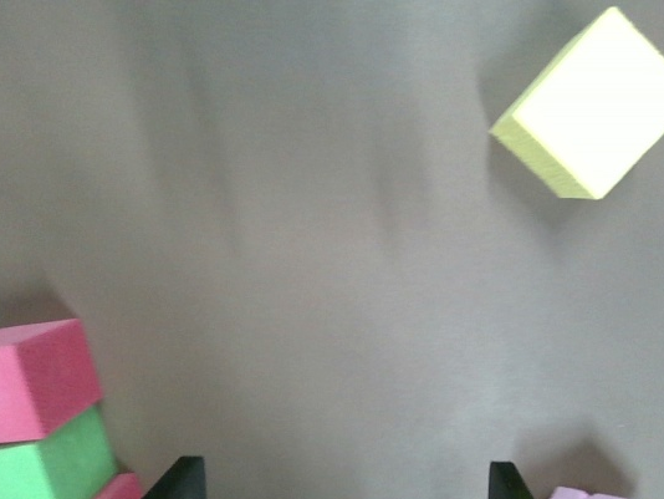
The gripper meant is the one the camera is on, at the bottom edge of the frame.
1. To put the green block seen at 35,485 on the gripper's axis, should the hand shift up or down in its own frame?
It's down.
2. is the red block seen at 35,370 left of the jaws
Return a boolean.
true
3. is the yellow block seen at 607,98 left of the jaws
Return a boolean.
false
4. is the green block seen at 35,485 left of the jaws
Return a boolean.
true
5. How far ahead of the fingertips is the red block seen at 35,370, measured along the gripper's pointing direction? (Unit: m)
0.122 metres or so.
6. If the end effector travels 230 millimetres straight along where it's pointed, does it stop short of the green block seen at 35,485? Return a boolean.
false
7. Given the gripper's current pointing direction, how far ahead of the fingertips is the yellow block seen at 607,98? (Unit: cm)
The yellow block seen at 607,98 is 7.2 centimetres ahead.
